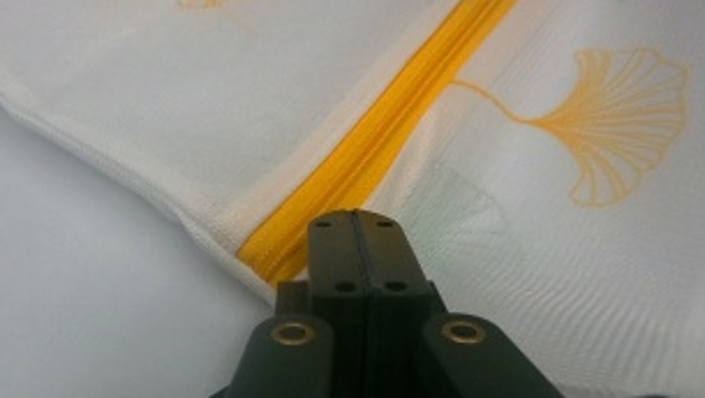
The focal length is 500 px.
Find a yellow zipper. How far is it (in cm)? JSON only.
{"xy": [338, 186], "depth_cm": 11.8}
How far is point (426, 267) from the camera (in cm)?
11.5
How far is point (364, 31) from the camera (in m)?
0.150
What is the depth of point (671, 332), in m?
0.107
